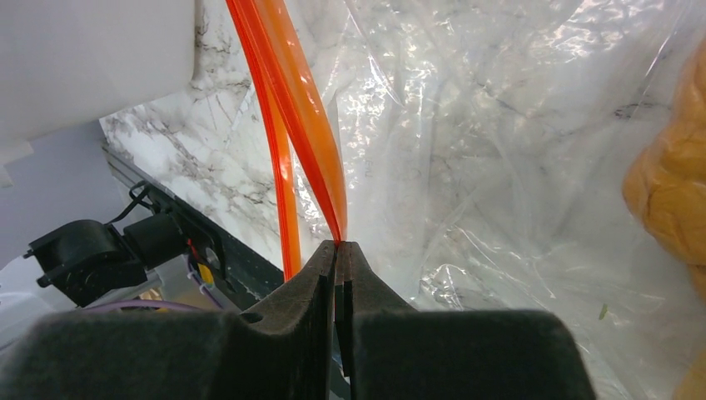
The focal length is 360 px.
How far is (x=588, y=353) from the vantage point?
0.157 metres

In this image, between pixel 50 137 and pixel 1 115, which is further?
pixel 50 137

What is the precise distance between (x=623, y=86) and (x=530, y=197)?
0.051 m

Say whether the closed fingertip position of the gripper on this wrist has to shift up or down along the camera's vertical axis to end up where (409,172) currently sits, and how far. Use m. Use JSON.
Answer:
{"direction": "up", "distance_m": 0.034}

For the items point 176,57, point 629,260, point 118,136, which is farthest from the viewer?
point 118,136

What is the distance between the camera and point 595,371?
0.519ft

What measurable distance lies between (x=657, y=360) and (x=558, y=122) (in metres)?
0.101

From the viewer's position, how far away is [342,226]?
0.456 ft

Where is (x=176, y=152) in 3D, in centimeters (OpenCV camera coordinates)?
(-20.0, -5.6, 40.2)

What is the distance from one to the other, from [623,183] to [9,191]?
770mm

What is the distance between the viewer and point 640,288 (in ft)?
0.433

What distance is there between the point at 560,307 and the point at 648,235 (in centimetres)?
5.0

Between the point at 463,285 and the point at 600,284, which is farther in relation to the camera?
the point at 463,285

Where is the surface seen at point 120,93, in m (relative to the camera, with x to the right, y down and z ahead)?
(-0.161, -0.074, 0.245)

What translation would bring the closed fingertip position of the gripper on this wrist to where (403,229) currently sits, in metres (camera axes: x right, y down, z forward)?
(0.034, -0.003, 0.056)

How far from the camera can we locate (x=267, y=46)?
11.9 cm

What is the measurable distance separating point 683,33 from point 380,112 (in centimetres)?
11.5

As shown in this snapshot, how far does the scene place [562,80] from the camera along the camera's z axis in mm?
122

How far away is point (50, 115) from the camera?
21.5cm

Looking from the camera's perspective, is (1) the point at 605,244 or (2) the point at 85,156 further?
(2) the point at 85,156

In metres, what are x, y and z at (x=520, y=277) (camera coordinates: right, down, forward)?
(0.076, 0.034, 0.165)

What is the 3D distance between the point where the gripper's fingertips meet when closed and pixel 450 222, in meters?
0.063

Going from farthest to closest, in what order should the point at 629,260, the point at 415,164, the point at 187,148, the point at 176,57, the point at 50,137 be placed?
the point at 50,137 > the point at 187,148 > the point at 176,57 > the point at 415,164 > the point at 629,260

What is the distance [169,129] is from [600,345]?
410 mm

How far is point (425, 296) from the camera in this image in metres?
0.216

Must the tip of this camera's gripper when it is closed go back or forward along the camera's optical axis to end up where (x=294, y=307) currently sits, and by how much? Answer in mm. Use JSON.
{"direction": "back", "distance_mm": 70}

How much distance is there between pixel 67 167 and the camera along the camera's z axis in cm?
60.6
